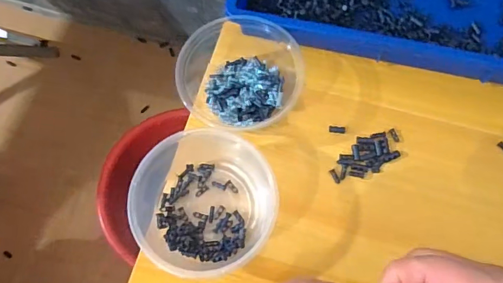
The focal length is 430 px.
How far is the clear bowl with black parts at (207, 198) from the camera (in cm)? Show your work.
Endpoints: (126, 206), (278, 206)
True size ≈ 15.8 cm
Size in the image = 278 - 126 = 152 px
Depth = focal length · true size / size in the image = 430 · 15.8 / 152 = 44.7 cm
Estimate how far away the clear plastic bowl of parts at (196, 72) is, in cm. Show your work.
Endpoints: (174, 73), (303, 73)
True size ≈ 14.7 cm
Size in the image = 303 - 174 = 129 px
Depth = focal length · true size / size in the image = 430 · 14.7 / 129 = 49.0 cm
